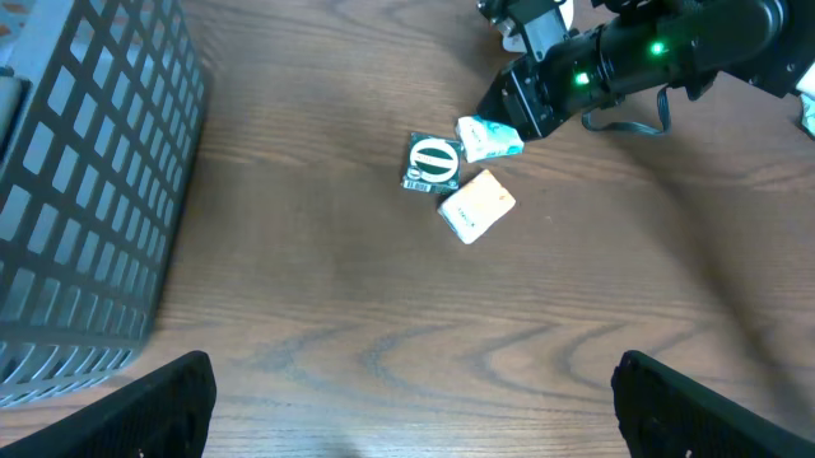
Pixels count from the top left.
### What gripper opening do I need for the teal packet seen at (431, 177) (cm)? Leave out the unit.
5.9

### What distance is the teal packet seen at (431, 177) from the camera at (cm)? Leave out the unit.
47.2

